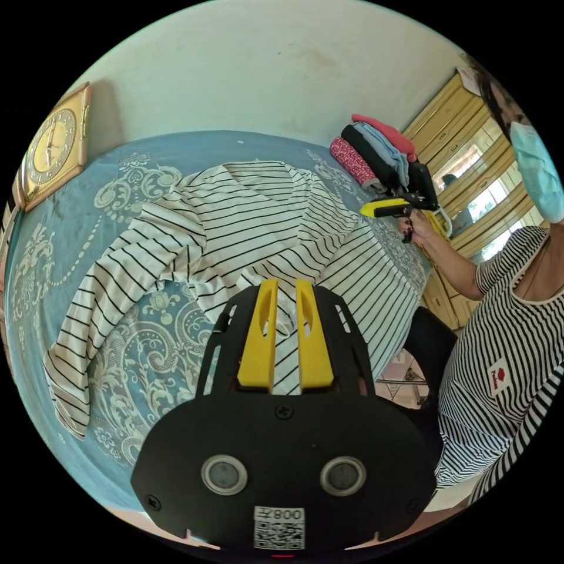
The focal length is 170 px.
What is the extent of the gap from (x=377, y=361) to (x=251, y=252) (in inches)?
15.35

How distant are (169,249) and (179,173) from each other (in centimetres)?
27.7

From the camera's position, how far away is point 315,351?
7.4 centimetres

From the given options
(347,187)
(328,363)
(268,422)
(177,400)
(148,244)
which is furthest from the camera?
(347,187)

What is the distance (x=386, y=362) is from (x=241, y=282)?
0.411 m

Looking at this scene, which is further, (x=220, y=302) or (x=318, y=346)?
(x=220, y=302)

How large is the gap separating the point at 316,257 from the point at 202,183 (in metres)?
0.351

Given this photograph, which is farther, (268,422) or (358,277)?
(358,277)

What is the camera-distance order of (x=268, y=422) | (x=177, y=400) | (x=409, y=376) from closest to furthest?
(x=268, y=422)
(x=177, y=400)
(x=409, y=376)

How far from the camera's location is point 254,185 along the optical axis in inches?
16.60

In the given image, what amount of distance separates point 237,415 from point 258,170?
584 mm

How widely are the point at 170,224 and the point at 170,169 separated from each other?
24.3 cm

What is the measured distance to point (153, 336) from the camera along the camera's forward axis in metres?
0.206

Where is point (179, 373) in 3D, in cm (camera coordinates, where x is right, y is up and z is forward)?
(-16.1, -13.1, 20.3)

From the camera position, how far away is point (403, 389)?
1153 mm

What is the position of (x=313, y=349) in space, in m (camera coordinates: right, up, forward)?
(0.014, -0.029, 0.075)

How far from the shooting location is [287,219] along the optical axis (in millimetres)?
415

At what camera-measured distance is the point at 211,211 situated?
0.333 metres

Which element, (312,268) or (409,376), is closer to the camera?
(312,268)

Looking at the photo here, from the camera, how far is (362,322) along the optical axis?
0.375 meters

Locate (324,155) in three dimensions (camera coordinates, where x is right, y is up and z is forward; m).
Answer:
(0.239, 0.791, 0.790)

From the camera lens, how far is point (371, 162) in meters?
0.689

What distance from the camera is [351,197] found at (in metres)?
0.650
